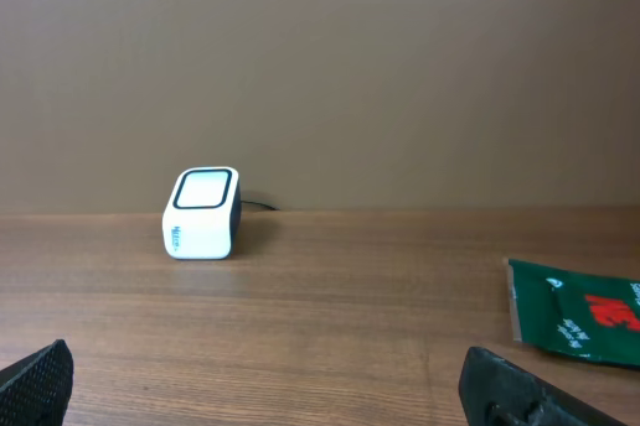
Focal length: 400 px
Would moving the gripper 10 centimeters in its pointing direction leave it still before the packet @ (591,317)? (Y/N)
Y
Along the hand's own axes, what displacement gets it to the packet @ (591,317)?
28.0 centimeters right, 15.1 centimeters down, 20.9 centimeters forward
